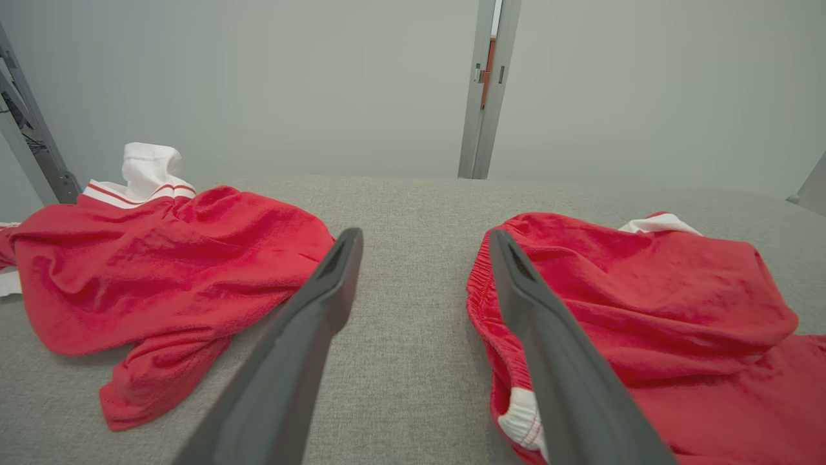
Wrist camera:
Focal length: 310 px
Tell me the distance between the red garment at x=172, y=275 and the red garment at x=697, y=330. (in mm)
355 mm
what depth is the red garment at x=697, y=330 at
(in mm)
187 mm
